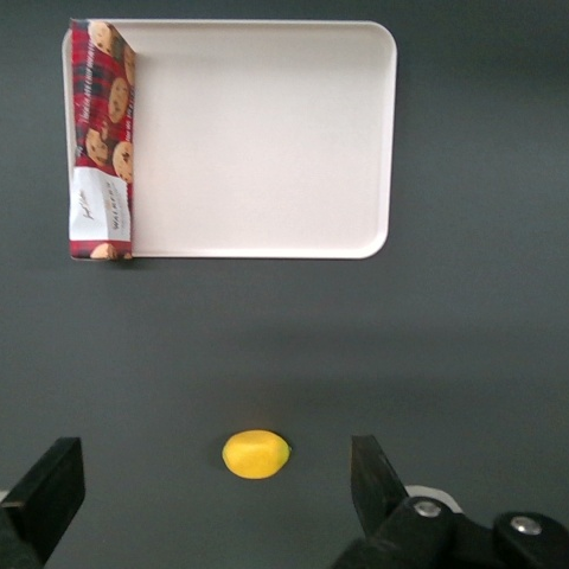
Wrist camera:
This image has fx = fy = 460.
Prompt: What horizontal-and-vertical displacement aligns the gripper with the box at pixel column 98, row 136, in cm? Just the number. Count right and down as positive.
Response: (-13.8, -15.7)

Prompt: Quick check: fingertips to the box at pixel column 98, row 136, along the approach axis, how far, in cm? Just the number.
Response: 33.8

